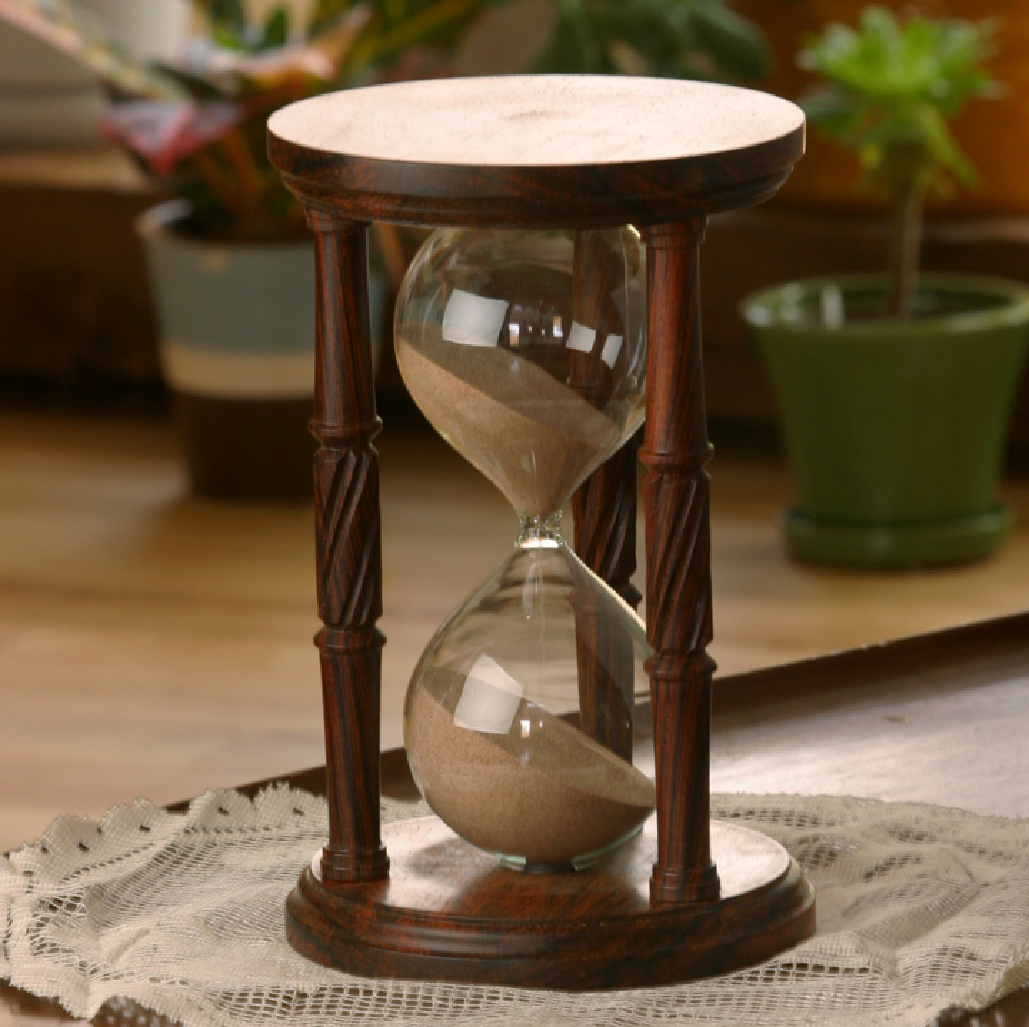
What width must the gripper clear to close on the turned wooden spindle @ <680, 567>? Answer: approx. 1.9 centimetres
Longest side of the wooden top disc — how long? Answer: approx. 15.5 centimetres
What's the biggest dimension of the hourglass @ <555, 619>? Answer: approx. 27.6 centimetres
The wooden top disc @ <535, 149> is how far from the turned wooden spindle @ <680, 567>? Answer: approx. 13.3 centimetres
